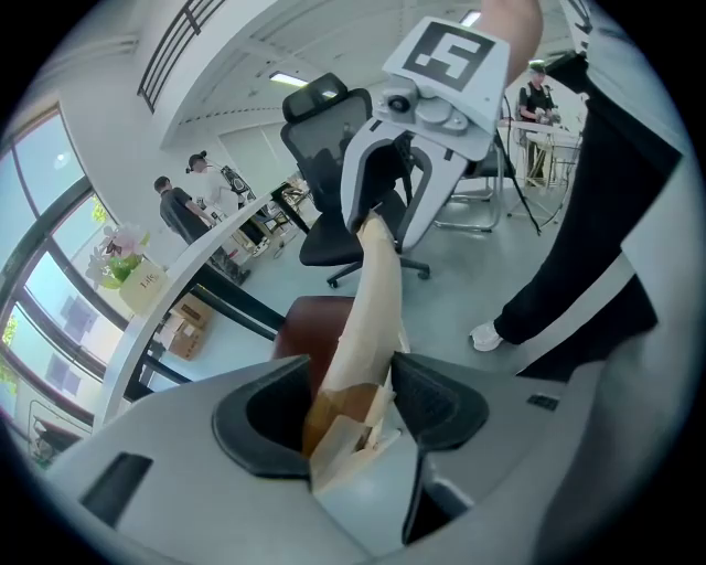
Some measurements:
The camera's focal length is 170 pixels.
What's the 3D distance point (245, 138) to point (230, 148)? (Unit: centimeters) approx. 58 cm
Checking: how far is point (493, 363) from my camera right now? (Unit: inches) approx. 20 in
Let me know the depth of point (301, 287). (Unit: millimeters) approx. 1288 mm
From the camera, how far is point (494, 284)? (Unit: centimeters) approx. 70 cm
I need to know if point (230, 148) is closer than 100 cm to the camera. no
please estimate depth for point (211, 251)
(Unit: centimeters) approx. 22 cm
